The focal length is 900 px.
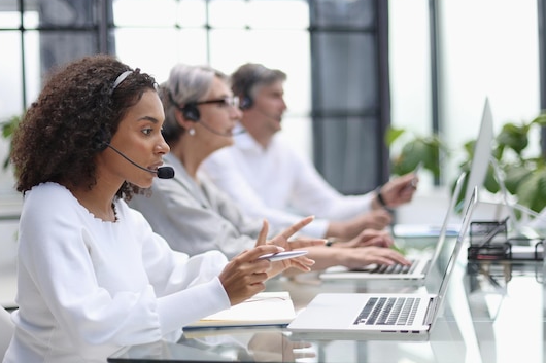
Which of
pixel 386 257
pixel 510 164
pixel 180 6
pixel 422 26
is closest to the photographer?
pixel 386 257

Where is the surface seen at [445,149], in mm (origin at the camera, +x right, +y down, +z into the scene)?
(1033, -191, 5400)

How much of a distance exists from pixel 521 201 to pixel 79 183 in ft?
9.16

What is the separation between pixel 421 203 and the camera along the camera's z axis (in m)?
6.57

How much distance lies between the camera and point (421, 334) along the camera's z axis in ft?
5.30

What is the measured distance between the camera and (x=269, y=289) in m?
2.23

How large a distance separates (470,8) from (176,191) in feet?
14.0

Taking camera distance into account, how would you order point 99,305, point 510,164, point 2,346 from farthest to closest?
point 510,164, point 2,346, point 99,305

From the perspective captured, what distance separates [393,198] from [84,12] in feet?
8.17

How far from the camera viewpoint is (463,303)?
6.44 ft

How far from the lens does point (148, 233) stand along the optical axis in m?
2.13

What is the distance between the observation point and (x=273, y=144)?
4.22m

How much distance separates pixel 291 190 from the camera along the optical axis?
4.32m

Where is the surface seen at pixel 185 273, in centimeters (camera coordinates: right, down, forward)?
(-21, 22, 216)

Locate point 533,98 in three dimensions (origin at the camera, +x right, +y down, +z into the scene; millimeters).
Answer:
(1645, -528, 5704)

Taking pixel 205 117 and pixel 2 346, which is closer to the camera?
pixel 2 346

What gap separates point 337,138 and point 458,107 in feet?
3.75

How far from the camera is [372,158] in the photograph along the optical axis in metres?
6.14

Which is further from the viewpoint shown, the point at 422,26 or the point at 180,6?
the point at 422,26

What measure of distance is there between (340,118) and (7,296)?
7.89ft

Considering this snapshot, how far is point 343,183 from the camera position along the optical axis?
19.9 ft

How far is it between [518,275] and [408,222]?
430 cm

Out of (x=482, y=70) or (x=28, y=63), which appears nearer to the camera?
(x=28, y=63)
